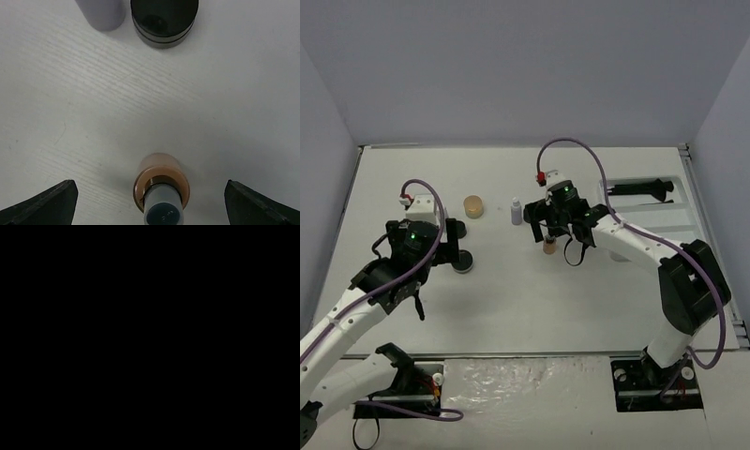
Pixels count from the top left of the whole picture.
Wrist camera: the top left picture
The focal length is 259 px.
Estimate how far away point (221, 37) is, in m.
0.198
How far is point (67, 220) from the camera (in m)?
0.134
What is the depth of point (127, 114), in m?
0.206
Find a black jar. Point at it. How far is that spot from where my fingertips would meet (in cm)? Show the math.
Where the fingertips would meet: pixel (149, 185), depth ≈ 14.9 cm
Black jar: pixel (164, 15), depth ≈ 16.7 cm
Forward = object depth - fingertip depth = 16.7 - 14.9 = 1.8 cm
Right of the fingertips ≈ 1.0 cm
Down from the fingertips ≈ -10.8 cm
Straight-line distance = √(forward² + right² + down²) = √(1.8² + 1.0² + (-10.8)²) = 11.0 cm
